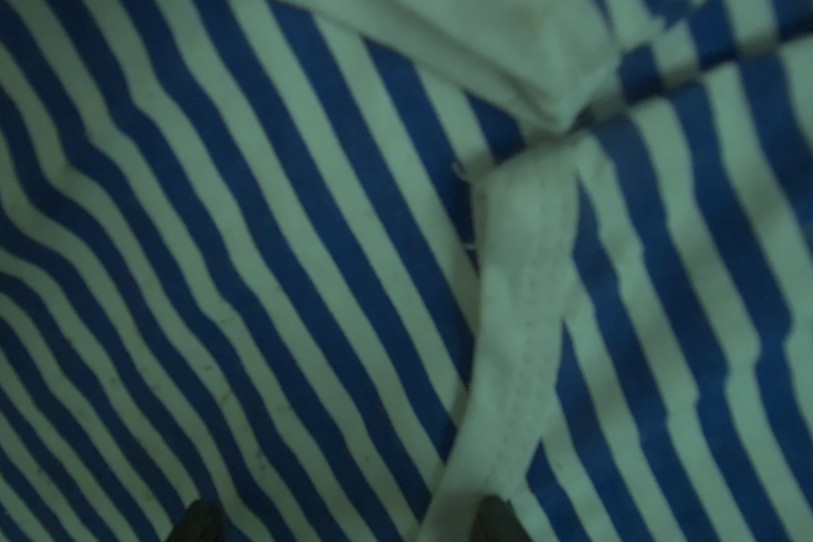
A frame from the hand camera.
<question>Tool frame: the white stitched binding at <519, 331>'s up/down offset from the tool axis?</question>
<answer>3.9 cm up.</answer>
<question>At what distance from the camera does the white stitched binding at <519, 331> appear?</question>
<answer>8.0 cm.</answer>
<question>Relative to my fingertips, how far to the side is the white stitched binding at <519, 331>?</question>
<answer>2.7 cm to the right.</answer>
